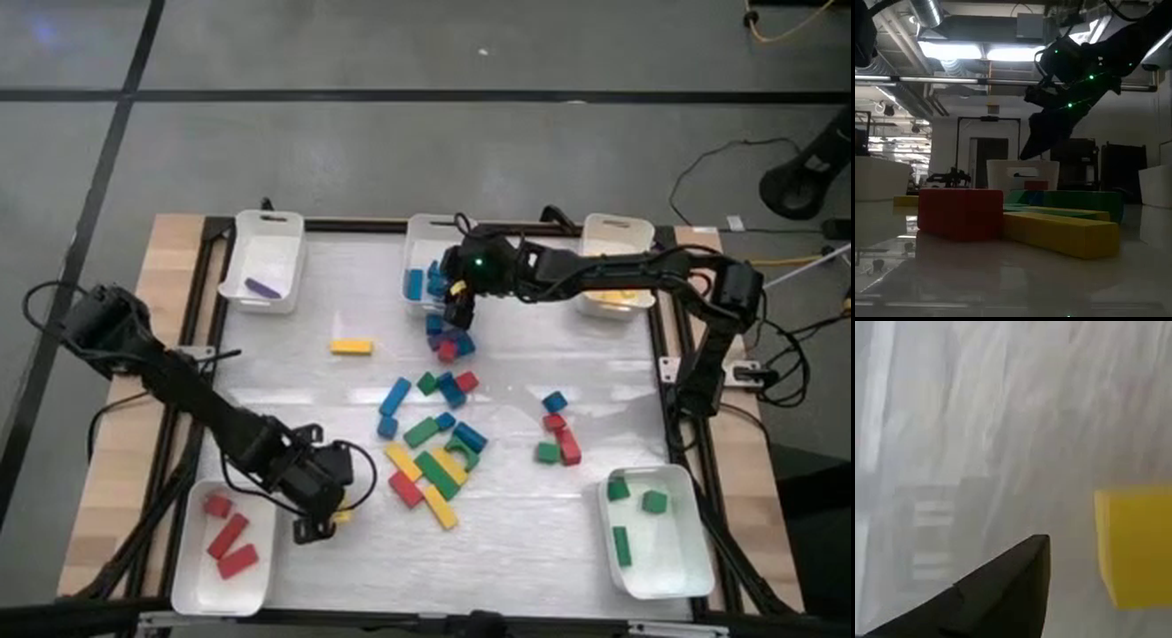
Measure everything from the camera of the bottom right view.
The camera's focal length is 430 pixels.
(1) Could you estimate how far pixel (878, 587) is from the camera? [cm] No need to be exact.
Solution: 14
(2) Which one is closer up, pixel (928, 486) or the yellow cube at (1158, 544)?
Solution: yellow cube at (1158, 544)
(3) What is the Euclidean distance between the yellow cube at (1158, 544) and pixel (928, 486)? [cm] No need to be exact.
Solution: 7
